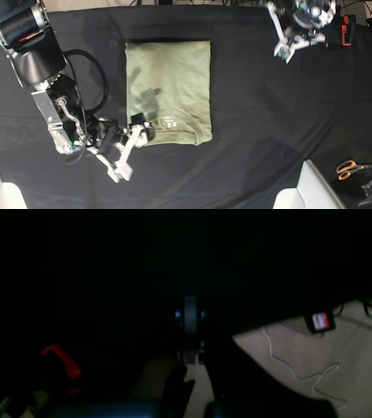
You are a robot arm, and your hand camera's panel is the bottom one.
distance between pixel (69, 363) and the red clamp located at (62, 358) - 1.1 cm.
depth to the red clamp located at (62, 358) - 20.7 cm.
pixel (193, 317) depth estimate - 9.4 cm.
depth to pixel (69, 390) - 20.1 cm.
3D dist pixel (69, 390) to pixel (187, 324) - 20.9 cm.
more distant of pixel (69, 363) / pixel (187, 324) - Pixel (69, 363).
